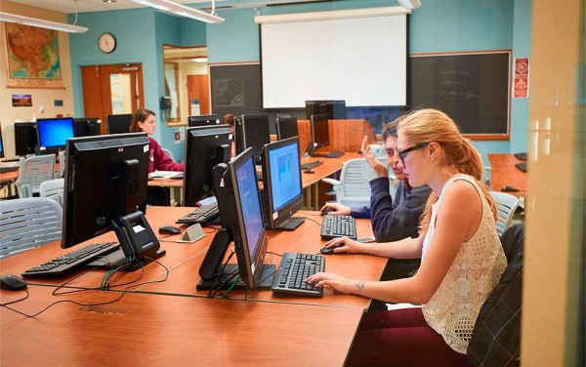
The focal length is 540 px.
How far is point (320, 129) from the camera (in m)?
6.457
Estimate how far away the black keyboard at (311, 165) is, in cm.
563.3
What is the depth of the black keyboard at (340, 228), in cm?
260.2
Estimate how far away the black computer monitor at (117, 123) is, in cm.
658.8
